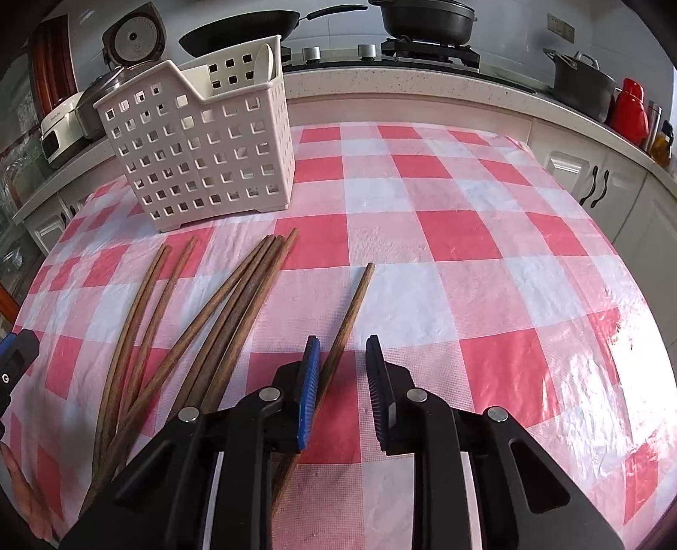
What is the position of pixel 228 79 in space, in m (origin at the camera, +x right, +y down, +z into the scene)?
(-0.103, -0.182, 0.181)

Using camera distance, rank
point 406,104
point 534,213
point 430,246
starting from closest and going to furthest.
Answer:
point 430,246
point 534,213
point 406,104

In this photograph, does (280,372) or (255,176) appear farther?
(255,176)

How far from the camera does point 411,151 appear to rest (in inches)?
11.41

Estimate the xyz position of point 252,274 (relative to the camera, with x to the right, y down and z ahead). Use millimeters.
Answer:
(-57, -1, 169)

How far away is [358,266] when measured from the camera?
0.172 m

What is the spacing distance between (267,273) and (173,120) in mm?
137

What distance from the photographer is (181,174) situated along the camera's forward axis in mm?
177

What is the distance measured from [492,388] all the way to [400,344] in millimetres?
56

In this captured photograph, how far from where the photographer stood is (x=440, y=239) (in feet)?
0.604

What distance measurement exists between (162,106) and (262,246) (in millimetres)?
138

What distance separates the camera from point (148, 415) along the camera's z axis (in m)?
0.108

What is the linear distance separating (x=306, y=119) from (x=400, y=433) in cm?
42.6

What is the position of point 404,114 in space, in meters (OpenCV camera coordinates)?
(0.104, -0.258, 0.361)

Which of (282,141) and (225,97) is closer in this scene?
(225,97)

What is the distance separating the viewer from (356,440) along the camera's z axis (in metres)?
0.103

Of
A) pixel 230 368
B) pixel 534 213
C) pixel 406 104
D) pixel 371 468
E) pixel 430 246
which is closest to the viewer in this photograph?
pixel 371 468

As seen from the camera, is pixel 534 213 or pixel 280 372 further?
pixel 534 213

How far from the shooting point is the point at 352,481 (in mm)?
90

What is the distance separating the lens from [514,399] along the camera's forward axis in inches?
4.11

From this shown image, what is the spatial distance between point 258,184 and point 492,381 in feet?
0.684

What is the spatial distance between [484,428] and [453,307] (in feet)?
0.304

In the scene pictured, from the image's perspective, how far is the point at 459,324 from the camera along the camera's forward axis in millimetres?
137
